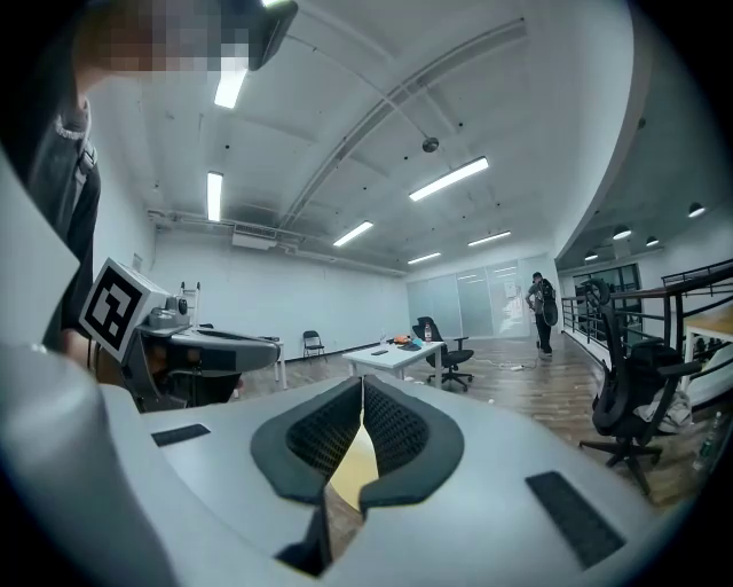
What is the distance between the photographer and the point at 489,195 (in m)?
3.473

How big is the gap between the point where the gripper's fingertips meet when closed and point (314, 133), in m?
2.876

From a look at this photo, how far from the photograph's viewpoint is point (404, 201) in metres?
3.869

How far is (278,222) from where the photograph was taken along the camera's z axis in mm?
3877

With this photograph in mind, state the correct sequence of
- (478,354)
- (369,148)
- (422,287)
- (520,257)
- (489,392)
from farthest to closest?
1. (422,287)
2. (520,257)
3. (478,354)
4. (369,148)
5. (489,392)

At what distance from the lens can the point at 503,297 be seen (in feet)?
15.327

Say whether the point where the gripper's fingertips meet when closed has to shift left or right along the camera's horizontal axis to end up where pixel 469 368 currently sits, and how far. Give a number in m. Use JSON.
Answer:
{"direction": "right", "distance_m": 1.950}

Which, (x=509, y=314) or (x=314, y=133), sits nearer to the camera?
(x=314, y=133)

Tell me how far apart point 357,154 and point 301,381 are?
4185mm

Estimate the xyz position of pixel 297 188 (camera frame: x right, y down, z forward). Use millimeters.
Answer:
(-1263, -1898, 2875)

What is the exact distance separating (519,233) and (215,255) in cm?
864.8

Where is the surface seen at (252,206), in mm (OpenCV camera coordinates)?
(-2409, -1776, 3146)

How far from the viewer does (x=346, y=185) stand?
10.566ft

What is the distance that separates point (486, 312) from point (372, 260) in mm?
4354

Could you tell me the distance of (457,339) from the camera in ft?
8.066

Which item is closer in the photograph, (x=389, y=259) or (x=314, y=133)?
(x=314, y=133)

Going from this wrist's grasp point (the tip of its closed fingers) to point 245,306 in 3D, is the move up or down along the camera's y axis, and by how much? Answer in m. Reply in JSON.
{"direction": "down", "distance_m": 0.369}

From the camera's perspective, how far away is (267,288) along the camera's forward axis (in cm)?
407.8

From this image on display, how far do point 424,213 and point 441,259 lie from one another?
2548mm

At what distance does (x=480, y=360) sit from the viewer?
304.5 cm

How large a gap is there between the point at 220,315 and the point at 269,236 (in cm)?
215.6

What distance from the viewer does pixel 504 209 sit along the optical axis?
12.918ft

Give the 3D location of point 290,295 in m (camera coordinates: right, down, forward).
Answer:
(-1.986, 0.164, 4.435)

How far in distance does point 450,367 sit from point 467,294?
4185mm

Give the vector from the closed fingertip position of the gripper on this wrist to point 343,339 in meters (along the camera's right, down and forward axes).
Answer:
(-0.652, 1.530, 5.123)

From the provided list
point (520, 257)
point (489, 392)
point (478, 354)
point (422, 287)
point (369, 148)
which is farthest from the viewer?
point (422, 287)

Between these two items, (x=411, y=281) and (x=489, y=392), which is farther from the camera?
(x=411, y=281)
